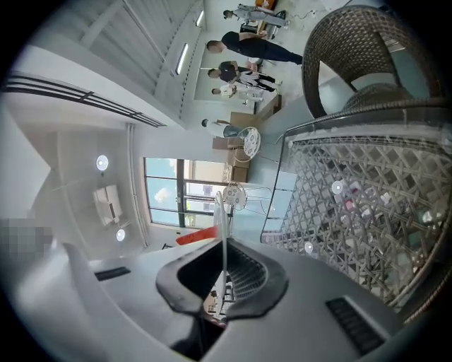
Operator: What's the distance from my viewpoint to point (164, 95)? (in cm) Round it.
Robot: approx. 209 cm
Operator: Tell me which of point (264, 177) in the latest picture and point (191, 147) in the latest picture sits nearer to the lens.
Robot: point (264, 177) in the latest picture
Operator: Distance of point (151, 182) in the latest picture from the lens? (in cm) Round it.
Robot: approx. 422 cm
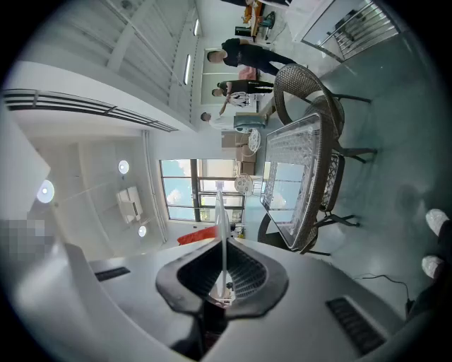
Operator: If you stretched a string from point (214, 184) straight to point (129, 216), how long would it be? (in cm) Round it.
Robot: approx. 388 cm
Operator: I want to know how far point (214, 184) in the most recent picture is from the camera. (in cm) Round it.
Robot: approx. 497 cm
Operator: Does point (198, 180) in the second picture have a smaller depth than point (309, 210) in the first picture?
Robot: no
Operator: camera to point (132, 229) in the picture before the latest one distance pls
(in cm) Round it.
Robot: approx. 396 cm
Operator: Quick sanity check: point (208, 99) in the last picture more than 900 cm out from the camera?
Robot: no
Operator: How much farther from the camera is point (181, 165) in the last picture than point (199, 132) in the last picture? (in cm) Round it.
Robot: approx. 62 cm
